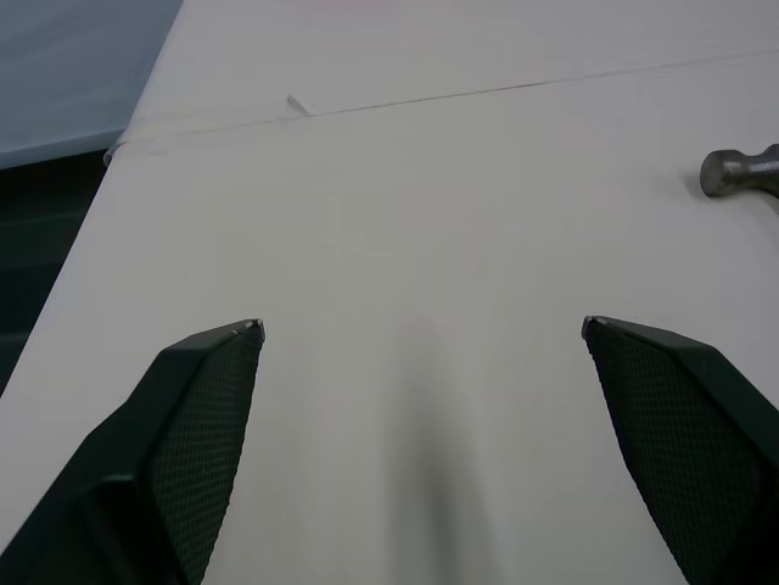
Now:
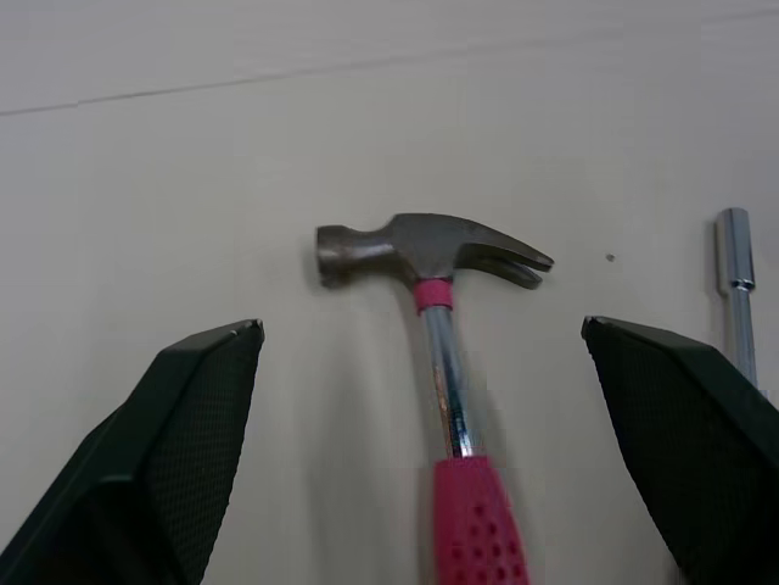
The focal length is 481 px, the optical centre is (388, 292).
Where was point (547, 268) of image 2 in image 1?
out of view
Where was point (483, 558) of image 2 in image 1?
out of view
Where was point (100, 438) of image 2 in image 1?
on the gripper
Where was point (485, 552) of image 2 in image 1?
out of view
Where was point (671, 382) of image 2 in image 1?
on the gripper
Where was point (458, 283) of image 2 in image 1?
out of view
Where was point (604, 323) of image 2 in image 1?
on the gripper
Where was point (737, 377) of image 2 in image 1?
on the gripper
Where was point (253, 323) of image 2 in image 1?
on the gripper
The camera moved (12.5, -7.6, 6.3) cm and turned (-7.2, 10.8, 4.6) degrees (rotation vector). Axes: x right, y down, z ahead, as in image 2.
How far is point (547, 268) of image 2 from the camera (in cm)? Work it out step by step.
Match in image 1: out of view, so can't triangulate
Estimated depth ≈ 16.1 cm
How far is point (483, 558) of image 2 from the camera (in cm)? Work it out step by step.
Match in image 1: out of view, so can't triangulate
Estimated depth ≈ 12.1 cm
